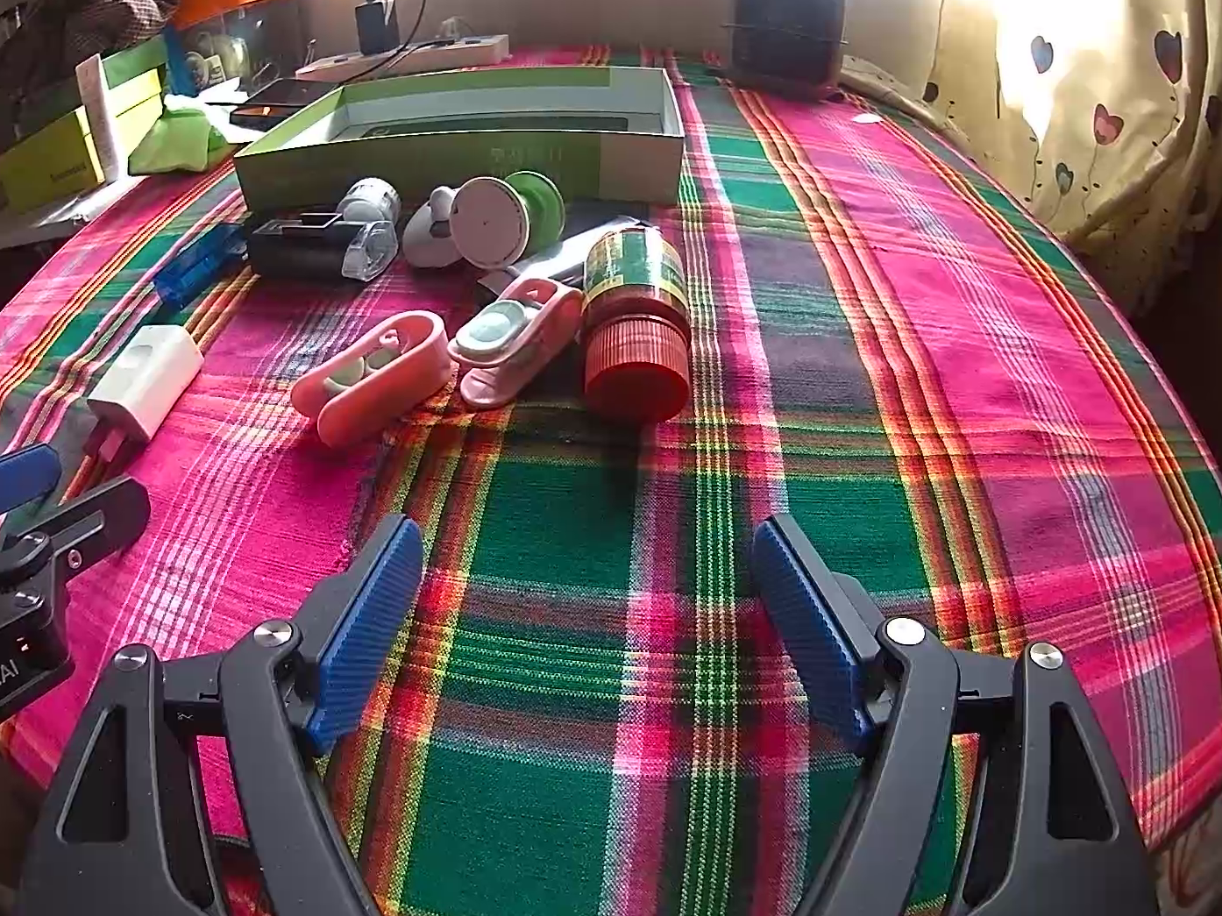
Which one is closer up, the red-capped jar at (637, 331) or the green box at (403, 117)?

the red-capped jar

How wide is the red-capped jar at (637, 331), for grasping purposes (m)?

approx. 0.029 m

